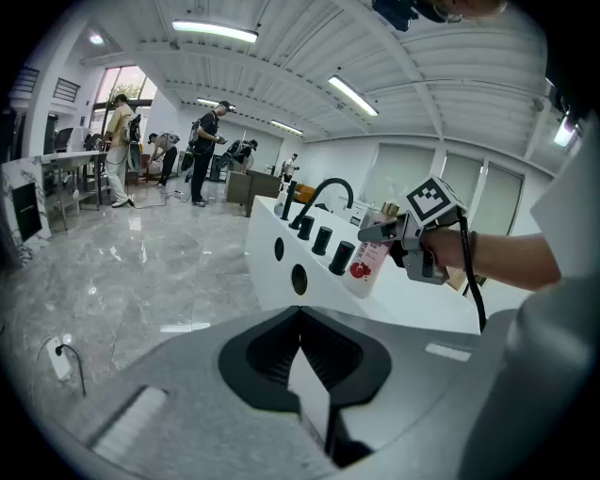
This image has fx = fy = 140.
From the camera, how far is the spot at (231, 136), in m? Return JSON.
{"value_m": 4.43}
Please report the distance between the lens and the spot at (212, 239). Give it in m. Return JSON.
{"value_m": 1.35}
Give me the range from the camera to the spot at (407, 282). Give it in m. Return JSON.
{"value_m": 0.46}
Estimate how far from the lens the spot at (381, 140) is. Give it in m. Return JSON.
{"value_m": 3.09}
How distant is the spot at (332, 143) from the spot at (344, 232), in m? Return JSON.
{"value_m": 5.21}
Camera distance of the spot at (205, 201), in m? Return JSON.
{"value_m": 2.33}
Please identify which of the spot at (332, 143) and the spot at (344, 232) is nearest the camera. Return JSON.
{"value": "spot at (344, 232)"}
